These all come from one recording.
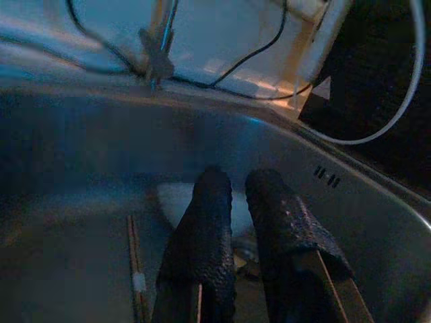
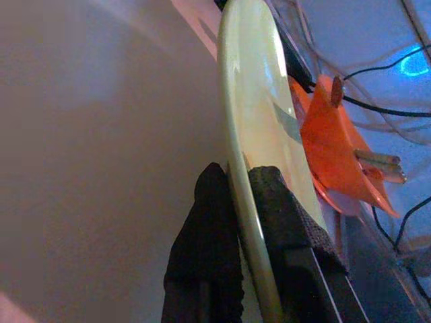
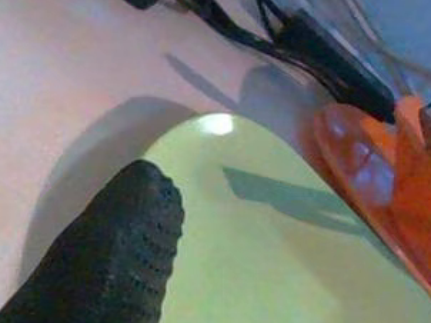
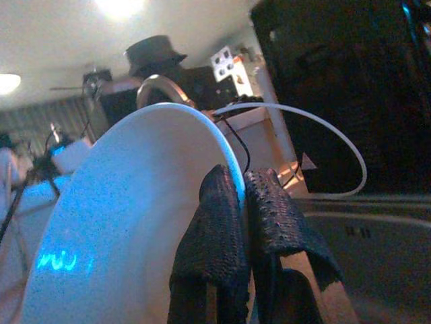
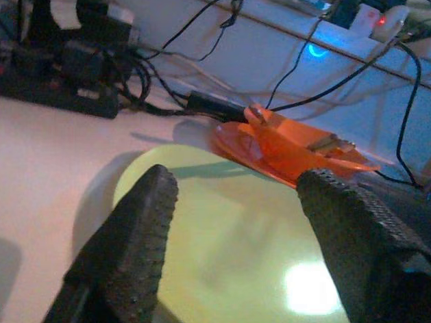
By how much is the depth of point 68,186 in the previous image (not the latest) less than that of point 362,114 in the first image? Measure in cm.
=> 30.1 centimetres
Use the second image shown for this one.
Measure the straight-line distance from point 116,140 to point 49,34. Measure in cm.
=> 5.7 centimetres
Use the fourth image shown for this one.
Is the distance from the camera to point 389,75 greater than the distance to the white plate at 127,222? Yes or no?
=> yes
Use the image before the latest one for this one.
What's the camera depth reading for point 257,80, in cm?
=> 65.4 centimetres
